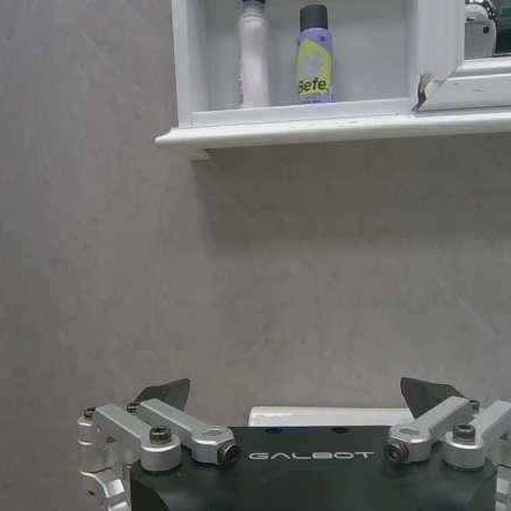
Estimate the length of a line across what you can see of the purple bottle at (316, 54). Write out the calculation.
Actual span ~ 4.1 cm
Endpoints: (298, 54), (332, 54)
Span in pixels = 332 - 298 = 34 px
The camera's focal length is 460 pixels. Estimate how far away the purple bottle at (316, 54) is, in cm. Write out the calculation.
Distance from the camera = focal length * actual span / span in pixels = 460 * 4.1 / 34 = 55.5 cm
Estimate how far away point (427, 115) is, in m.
0.49
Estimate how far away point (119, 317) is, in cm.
69.9
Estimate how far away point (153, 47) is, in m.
0.64
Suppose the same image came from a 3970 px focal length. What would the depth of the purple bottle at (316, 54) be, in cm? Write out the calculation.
Distance from the camera = focal length * actual span / span in pixels = 3970 * 4.1 / 34 = 478.7 cm
